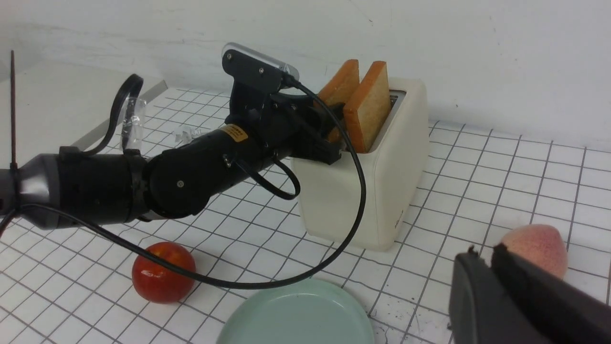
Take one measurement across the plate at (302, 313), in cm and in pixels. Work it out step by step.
Actual size ≈ 16.5 cm
Opposite edges: (235, 311), (364, 311)
Size in pixels = 364 − 235 = 129 px
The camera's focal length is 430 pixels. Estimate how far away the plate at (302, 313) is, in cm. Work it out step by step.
Depth = focal length × actual size / size in pixels = 430 × 16.5 / 129 = 55.0 cm
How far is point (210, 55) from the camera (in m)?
1.02
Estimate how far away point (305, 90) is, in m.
0.42
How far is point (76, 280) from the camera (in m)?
0.67
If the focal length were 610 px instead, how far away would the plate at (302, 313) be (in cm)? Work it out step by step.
Depth = focal length × actual size / size in pixels = 610 × 16.5 / 129 = 78.0 cm
